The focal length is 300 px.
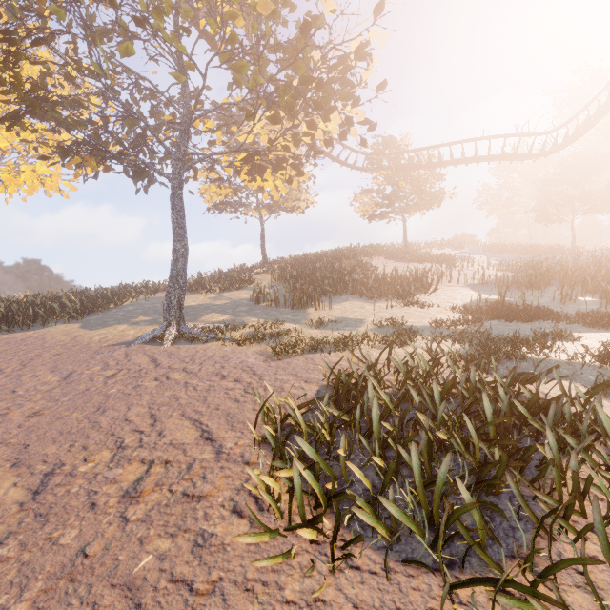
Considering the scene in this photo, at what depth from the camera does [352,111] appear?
13.1 metres

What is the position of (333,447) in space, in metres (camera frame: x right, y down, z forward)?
(0.42, 2.13, 4.56)

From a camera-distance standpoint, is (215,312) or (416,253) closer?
(215,312)

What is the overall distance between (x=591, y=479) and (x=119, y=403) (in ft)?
24.5

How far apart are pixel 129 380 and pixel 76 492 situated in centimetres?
412

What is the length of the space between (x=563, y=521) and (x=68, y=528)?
4.92 meters

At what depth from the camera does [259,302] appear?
59.2ft

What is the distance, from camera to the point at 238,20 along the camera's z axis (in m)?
9.74

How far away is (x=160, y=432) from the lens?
5066mm

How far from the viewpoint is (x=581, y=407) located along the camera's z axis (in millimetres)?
4746

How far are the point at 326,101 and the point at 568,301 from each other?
1468 cm

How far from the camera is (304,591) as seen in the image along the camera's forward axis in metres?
2.52

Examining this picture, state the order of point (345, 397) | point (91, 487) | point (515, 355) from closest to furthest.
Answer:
1. point (91, 487)
2. point (345, 397)
3. point (515, 355)

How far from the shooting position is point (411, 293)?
18281 mm

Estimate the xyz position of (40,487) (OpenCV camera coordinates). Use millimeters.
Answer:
(-3291, 2271, 3795)

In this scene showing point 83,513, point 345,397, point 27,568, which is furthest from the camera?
point 345,397

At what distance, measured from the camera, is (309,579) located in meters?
2.61

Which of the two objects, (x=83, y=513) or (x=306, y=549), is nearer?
(x=306, y=549)

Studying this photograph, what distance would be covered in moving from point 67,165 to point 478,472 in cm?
1854

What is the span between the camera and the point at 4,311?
1527cm

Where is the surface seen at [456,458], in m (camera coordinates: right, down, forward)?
(2.11, 2.14, 4.25)

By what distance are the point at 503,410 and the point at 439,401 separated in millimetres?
882
